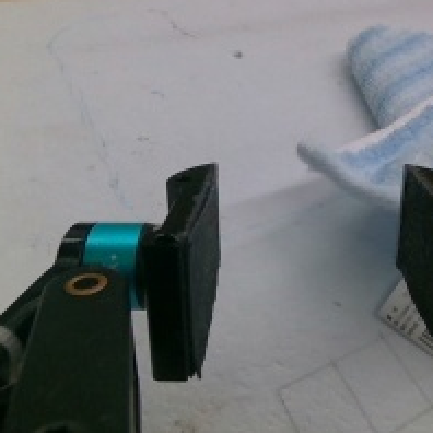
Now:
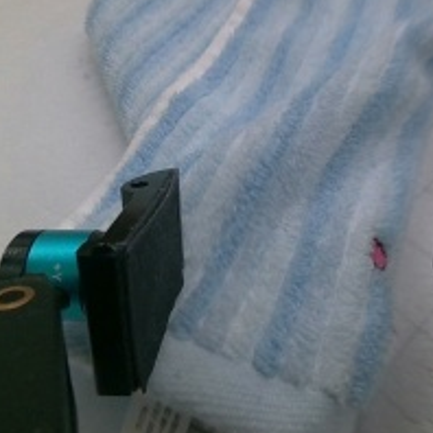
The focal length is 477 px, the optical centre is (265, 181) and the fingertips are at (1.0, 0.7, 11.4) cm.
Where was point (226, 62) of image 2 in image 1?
out of view
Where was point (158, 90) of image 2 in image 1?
[412, 101]
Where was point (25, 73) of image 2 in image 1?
[294, 68]
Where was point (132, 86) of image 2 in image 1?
[392, 94]
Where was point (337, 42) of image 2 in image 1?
out of view
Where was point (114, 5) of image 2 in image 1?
[377, 42]
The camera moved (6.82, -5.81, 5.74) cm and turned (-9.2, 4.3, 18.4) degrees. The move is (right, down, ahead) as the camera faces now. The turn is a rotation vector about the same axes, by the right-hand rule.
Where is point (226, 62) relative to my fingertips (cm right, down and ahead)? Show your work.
Same point in image 1: out of view, so can't triangulate
Estimated depth: about 16.9 cm
Right of the camera = (x - centre x) * depth / focal length = (226 - 265) * 16.9 / 477 = -1.4 cm
Down from the camera = (y - centre y) * depth / focal length = (62 - 181) * 16.9 / 477 = -4.2 cm
Offset = (right, down, depth) - fingertips = (-1.4, -4.2, 16.9) - (1.0, 0.7, 11.4) = (-2.4, -4.9, 5.5) cm
Would closing now pinch that exact spot? no
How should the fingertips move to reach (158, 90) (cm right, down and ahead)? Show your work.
Same point in image 1: (412, 101)
Lens distortion: small
Without the rotation = (412, 101) rotated by (9.2, -4.3, -18.4) degrees = (334, -16)
Shift in x = 334 - 158 = 176 px
Pixels from centre = 334 - 265 = 69 px
Depth = (focal length * move right - pixels from centre * move ahead) / shift = (477 * 6.82 - 69 * 5.74) / 176 = (3253.14 - 396.06) / 176 = 2857.08 / 176 = 16.2 cm
Right of the camera = (x - centre x) * depth / focal length = (158 - 265) * 16.2 / 477 = -3.6 cm
Down from the camera = (y - centre y) * depth / focal length = (90 - 181) * 16.2 / 477 = -3.1 cm
Offset = (right, down, depth) - fingertips = (-3.6, -3.1, 16.2) - (1.0, 0.7, 11.4) = (-4.6, -3.8, 4.8) cm
Would closing now pinch that exact spot? no
